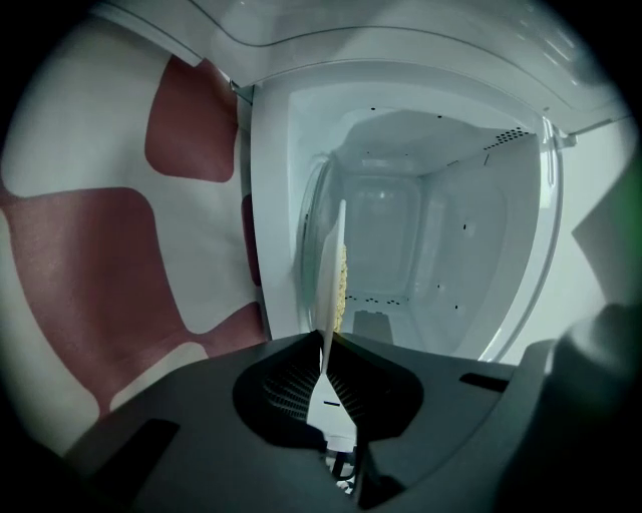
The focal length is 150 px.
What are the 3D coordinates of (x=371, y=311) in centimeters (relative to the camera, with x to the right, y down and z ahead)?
(11.2, 11.9, 30.6)

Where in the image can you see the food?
(343, 281)

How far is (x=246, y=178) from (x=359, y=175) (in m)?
0.237

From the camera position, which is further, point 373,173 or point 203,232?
point 373,173

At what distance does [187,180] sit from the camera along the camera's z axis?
0.197 ft

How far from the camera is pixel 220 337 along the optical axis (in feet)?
0.292

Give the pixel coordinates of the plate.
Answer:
(330,266)

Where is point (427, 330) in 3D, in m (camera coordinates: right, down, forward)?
(0.199, 0.137, 0.229)

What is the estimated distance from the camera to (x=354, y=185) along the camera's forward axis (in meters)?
0.283

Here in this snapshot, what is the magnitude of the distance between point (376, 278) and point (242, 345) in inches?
12.06

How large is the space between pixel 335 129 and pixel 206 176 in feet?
0.422

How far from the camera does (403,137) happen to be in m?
0.139

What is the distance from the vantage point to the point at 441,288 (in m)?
0.223

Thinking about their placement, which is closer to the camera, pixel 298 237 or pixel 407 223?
pixel 298 237

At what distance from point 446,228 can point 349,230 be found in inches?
7.37

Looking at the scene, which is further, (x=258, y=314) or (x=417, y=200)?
(x=417, y=200)

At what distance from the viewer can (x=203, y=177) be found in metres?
0.069

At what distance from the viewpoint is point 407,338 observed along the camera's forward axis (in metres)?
0.235

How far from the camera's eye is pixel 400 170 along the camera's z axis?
0.241m
